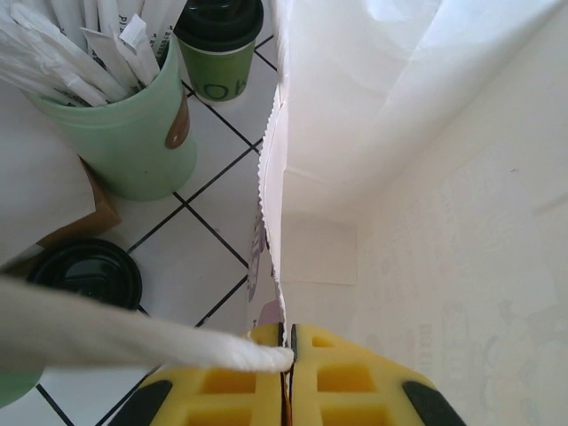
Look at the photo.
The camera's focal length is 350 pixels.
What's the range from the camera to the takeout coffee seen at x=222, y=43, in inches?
12.1in.
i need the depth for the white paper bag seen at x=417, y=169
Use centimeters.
26.3cm.
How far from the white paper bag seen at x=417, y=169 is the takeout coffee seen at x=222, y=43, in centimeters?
19.9cm.
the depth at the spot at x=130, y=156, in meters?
0.281m.
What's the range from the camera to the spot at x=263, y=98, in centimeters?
42.2cm.
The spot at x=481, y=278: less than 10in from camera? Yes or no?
Yes.
